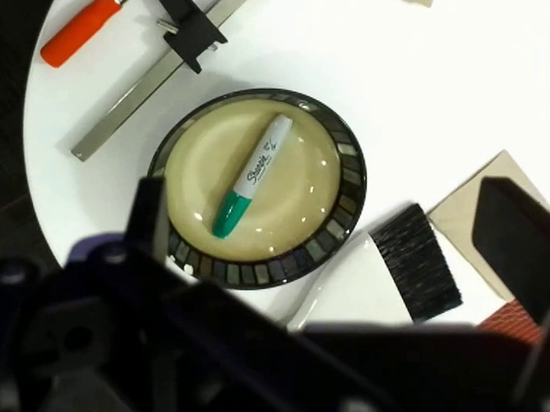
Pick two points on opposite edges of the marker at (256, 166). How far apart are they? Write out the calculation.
Real size ≈ 13.0 cm
Opposite edges: (217, 236), (285, 115)
Apparent size = √((285 - 217)² + (236 - 115)²) = 139 px
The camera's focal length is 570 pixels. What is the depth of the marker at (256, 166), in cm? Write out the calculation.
Depth = focal length · real size / apparent size = 570 · 13.0 / 139 = 53.3 cm
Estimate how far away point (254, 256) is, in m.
0.560
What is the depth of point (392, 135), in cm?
57.0
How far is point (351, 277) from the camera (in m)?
0.606
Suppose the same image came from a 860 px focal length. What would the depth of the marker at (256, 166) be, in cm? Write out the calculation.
Depth = focal length · real size / apparent size = 860 · 13.0 / 139 = 80.4 cm
